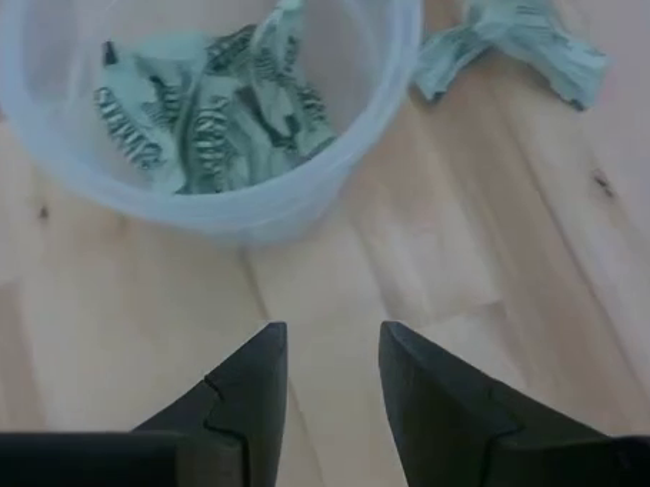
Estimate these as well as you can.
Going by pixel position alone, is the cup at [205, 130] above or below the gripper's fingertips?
above
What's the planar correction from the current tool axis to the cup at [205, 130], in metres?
left 0.039; up 0.042
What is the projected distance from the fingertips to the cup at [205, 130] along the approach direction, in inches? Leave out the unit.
2.4
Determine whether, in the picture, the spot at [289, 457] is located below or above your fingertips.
below
